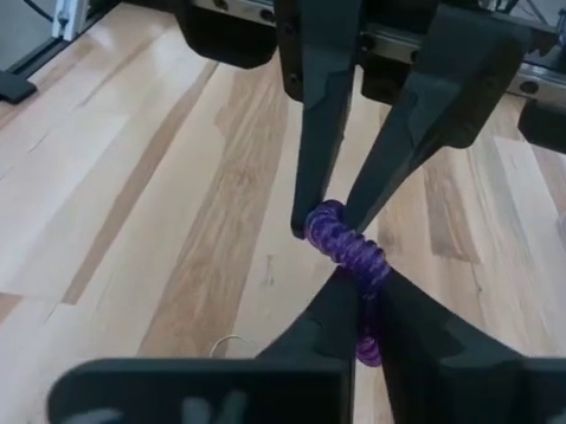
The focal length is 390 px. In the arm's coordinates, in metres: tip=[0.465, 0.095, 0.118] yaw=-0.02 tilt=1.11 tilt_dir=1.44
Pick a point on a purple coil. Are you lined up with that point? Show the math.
Purple coil: at (354, 251)
Going straight down, the gripper lands at: (364, 278)
Offset right in the image ≈ -0.005 m
Offset up in the image ≈ 0.003 m
Image right, in the arm's axes = (cos(yaw), sin(yaw)) = (cos(-0.02), sin(-0.02)) = (1.000, -0.020)
Image up, in the arm's axes = (-sin(yaw), cos(yaw)) = (0.020, 1.000)
Move = offset right × image right + offset up × image up = -0.005 × (1.000, -0.020) + 0.003 × (0.020, 1.000) = (-0.005, 0.003) m
Target = tip + move = (0.465, 0.095) + (-0.005, 0.003) = (0.460, 0.098) m
Length of the move = √((-0.005)² + 0.003²) = 0.006 m
Lined up (within 0.02 m)? 0.006 < 0.02, so yes
